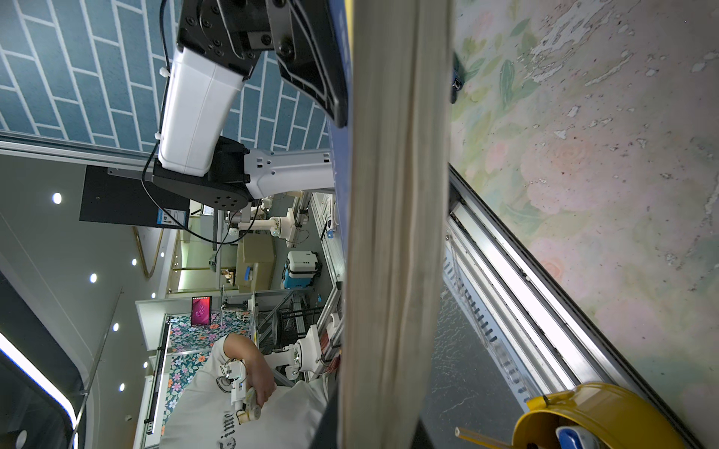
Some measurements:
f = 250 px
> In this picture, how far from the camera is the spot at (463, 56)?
17.5 inches
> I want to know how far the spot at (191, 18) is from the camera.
7.5 inches
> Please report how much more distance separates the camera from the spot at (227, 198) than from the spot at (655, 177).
4.7 inches
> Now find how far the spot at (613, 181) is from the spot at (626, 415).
8.1 inches
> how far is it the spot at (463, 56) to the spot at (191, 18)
16.5 inches
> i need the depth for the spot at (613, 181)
10.6 inches
